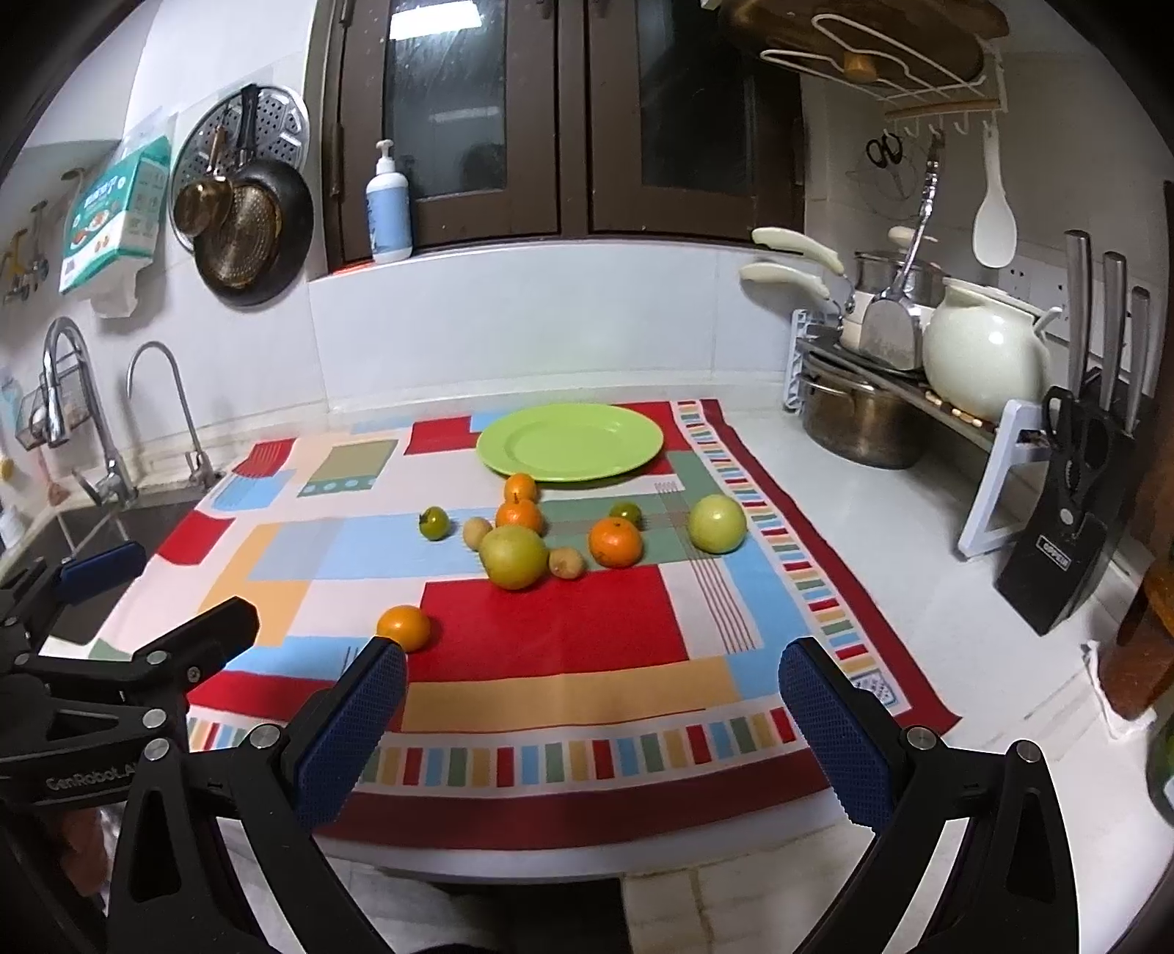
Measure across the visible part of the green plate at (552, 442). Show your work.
Physical size ≈ 21.8 cm
Edge pixels: (477, 442), (662, 442)
Size in the image = 662 - 477 = 185 px
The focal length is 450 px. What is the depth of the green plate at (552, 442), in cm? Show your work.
Depth = focal length × physical size / size in the image = 450 × 21.8 / 185 = 53.0 cm
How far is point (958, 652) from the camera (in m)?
0.252
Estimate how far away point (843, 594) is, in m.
0.319
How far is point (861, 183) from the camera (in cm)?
46.1
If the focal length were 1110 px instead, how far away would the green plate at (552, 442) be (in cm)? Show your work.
Depth = focal length × physical size / size in the image = 1110 × 21.8 / 185 = 130.8 cm
